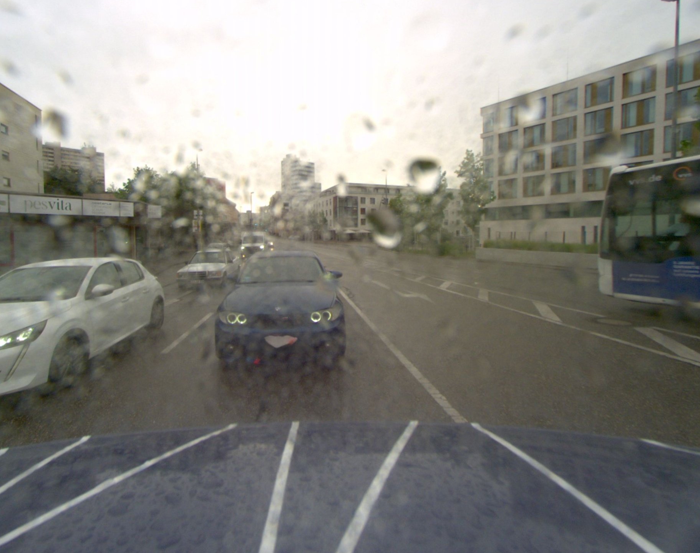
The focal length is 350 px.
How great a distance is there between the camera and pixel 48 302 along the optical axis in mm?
4567

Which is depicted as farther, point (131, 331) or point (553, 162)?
point (553, 162)

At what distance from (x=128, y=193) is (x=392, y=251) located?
3354 cm

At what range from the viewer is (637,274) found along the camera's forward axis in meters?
7.41

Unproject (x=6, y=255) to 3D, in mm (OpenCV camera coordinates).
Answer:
(-16179, -896, 14116)

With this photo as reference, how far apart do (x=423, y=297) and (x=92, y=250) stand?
702 inches

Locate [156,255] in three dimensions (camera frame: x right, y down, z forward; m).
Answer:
(-18.40, -1.93, 30.59)

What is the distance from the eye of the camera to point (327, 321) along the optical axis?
4.58m

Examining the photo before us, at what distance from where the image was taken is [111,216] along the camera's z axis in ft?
56.0

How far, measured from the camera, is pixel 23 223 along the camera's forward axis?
1440 centimetres

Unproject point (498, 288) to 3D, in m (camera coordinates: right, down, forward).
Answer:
(4.57, 0.34, 12.13)

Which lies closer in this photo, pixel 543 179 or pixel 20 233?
pixel 20 233

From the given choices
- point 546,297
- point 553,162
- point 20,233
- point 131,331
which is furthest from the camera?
point 553,162

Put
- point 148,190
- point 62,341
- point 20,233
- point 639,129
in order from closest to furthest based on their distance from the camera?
point 62,341 → point 20,233 → point 148,190 → point 639,129

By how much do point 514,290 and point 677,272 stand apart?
497 centimetres

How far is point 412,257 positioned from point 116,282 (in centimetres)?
2473

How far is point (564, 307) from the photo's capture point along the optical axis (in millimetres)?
9212

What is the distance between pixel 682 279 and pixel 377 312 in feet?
17.1

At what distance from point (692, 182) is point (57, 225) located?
22536mm

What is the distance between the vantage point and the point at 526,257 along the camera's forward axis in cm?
2026

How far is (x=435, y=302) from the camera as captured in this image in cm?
969

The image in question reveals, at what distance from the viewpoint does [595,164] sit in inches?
1742

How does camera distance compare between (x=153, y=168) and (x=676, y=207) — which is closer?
(x=676, y=207)
